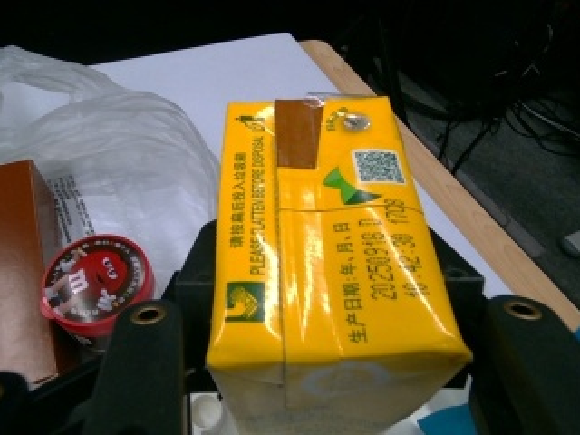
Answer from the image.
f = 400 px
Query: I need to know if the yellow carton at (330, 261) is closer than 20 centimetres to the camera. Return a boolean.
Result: true
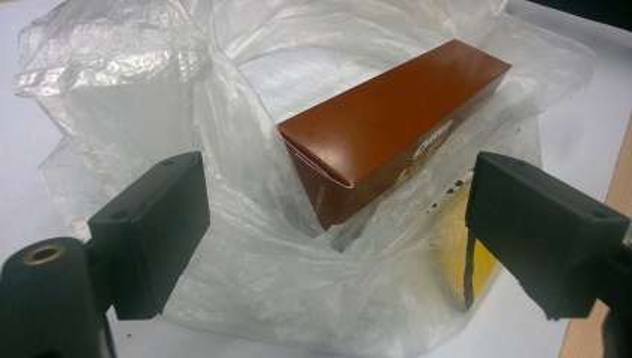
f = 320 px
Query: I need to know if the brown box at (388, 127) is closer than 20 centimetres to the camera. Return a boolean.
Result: true
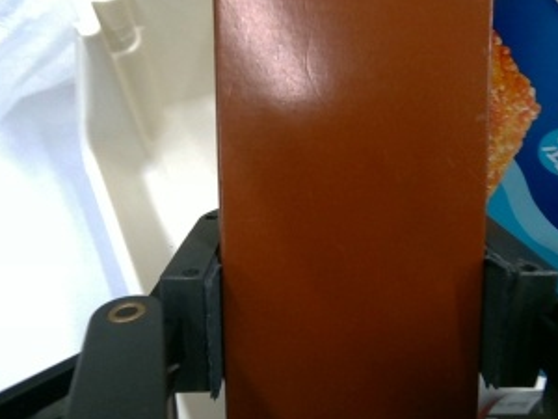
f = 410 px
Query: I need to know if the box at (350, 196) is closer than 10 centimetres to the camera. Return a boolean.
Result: true
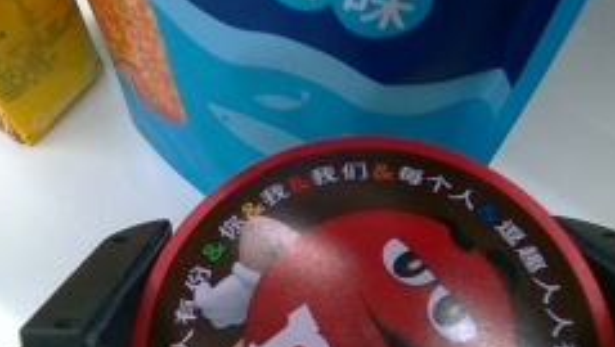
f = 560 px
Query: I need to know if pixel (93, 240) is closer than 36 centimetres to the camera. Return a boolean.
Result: true
